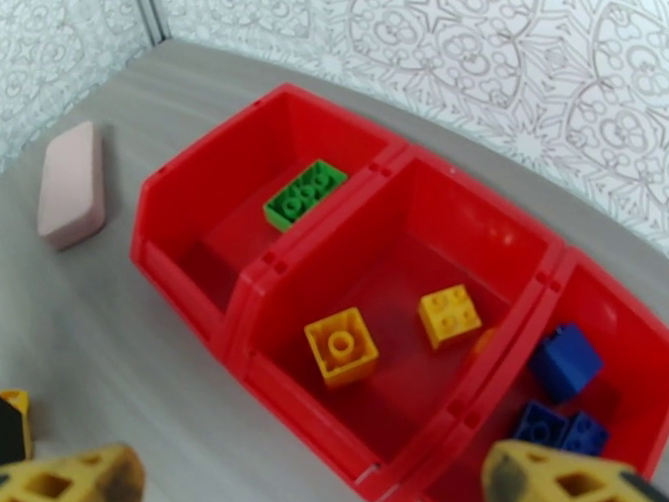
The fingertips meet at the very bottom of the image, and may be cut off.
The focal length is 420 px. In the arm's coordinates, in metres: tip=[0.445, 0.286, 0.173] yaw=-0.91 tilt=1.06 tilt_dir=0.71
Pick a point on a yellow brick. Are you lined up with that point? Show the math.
Yellow brick: at (449, 314)
Going straight down, the gripper lands at: (347, 494)
Offset right in the picture ~ 0.070 m
Offset up in the picture ~ 0.108 m
Picture right, in the arm's axes = (cos(yaw), sin(yaw)) = (cos(-0.91), sin(-0.91)) = (0.614, -0.790)
Picture up, in the arm's axes = (-sin(yaw), cos(yaw)) = (0.790, 0.614)
Move = offset right * picture right + offset up * picture up = 0.070 * (0.614, -0.790) + 0.108 * (0.790, 0.614) = (0.128, 0.011) m
Goal = tip + move = (0.445, 0.286) + (0.128, 0.011) = (0.573, 0.297) m
Length of the move = sqrt(0.128**2 + 0.011**2) = 0.128 m
Lined up (within 0.02 m)? 0.128 >= 0.02, so no
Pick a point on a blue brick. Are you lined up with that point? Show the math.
Blue brick: at (542, 427)
Going straight down, the gripper lands at: (347, 494)
Offset right in the picture ~ 0.122 m
Offset up in the picture ~ 0.025 m
Picture right, in the arm's axes = (cos(yaw), sin(yaw)) = (cos(-0.91), sin(-0.91)) = (0.614, -0.790)
Picture up, in the arm's axes = (-sin(yaw), cos(yaw)) = (0.790, 0.614)
Move = offset right * picture right + offset up * picture up = 0.122 * (0.614, -0.790) + 0.025 * (0.790, 0.614) = (0.095, -0.081) m
Goal = tip + move = (0.445, 0.286) + (0.095, -0.081) = (0.540, 0.205) m
Length of the move = sqrt(0.095**2 + (-0.081)**2) = 0.125 m
Lined up (within 0.02 m)? 0.125 >= 0.02, so no
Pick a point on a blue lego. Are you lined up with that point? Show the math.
Blue lego: at (563, 363)
Going straight down, the gripper lands at: (347, 494)
Offset right in the picture ~ 0.139 m
Offset up in the picture ~ 0.060 m
Picture right, in the arm's axes = (cos(yaw), sin(yaw)) = (cos(-0.91), sin(-0.91)) = (0.614, -0.790)
Picture up, in the arm's axes = (-sin(yaw), cos(yaw)) = (0.790, 0.614)
Move = offset right * picture right + offset up * picture up = 0.139 * (0.614, -0.790) + 0.060 * (0.790, 0.614) = (0.133, -0.073) m
Goal = tip + move = (0.445, 0.286) + (0.133, -0.073) = (0.578, 0.213) m
Length of the move = sqrt(0.133**2 + (-0.073)**2) = 0.152 m
Lined up (within 0.02 m)? 0.152 >= 0.02, so no
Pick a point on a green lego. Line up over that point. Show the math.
Green lego: at (300, 196)
Going straight down, the gripper lands at: (347, 494)
Offset right in the picture ~ -0.026 m
Offset up in the picture ~ 0.211 m
Picture right, in the arm's axes = (cos(yaw), sin(yaw)) = (cos(-0.91), sin(-0.91)) = (0.614, -0.790)
Picture up, in the arm's axes = (-sin(yaw), cos(yaw)) = (0.790, 0.614)
Move = offset right * picture right + offset up * picture up = -0.026 * (0.614, -0.790) + 0.211 * (0.790, 0.614) = (0.151, 0.150) m
Goal = tip + move = (0.445, 0.286) + (0.151, 0.150) = (0.596, 0.436) m
Length of the move = sqrt(0.151**2 + 0.150**2) = 0.213 m
Lined up before the move (within 0.02 m)? 0.213 >= 0.02, so no
